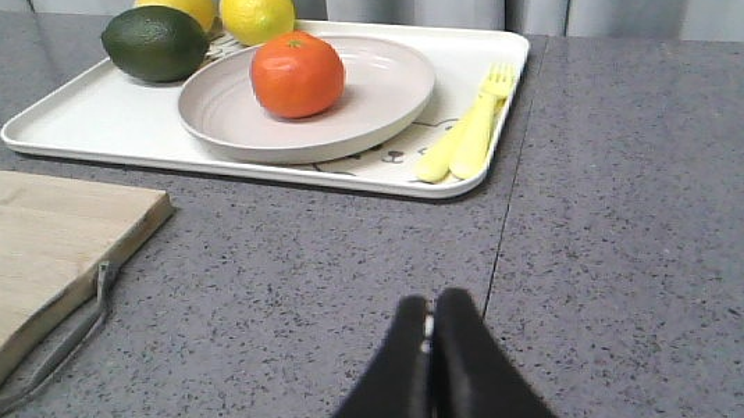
If someone blew on the wooden cutting board at (54, 228) from the side facing away from the middle of the photo, which way would it drift in the image, right or left?
=> right
Dragging the wooden cutting board at (54, 228) to the right in the image: away from the centre or toward the centre?
=> toward the centre
